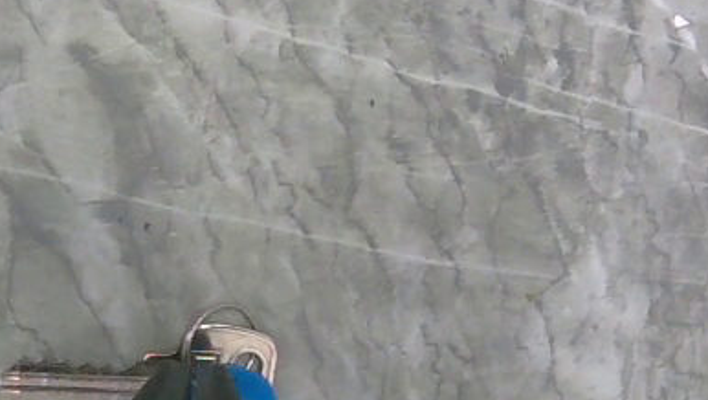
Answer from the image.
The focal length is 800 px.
Not the pixel distance, the real one: how far is the surface at x=575, y=266 from the surface at x=24, y=305?
Answer:
Roughly 114 millimeters.
How far do you reckon the surface at x=54, y=112 is from the surface at x=578, y=116?
Answer:
Roughly 103 millimeters.
Depth difference? the surface at x=575, y=266 vs. the surface at x=24, y=305.
Answer:
Roughly 41 millimeters.
How far from the camera would you say the surface at x=54, y=112 is?
Answer:
Roughly 134 millimeters.
From where this photo was taken, how far away is the surface at x=435, y=129?
Answer:
Roughly 161 millimeters.
